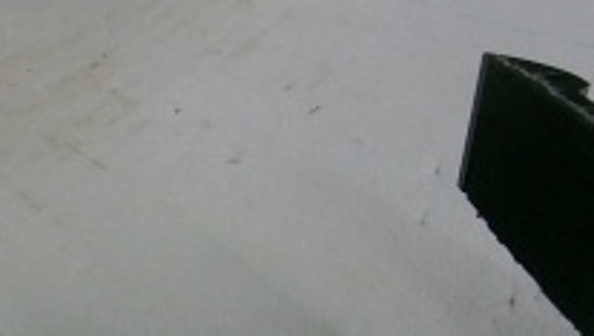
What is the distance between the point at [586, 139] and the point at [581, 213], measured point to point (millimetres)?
10 mm
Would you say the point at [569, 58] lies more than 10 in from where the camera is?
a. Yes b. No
b
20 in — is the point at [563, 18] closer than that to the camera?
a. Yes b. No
a
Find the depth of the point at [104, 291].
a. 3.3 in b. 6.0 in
b
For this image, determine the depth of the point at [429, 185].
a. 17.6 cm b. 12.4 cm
a
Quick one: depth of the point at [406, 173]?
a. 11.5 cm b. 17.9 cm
b
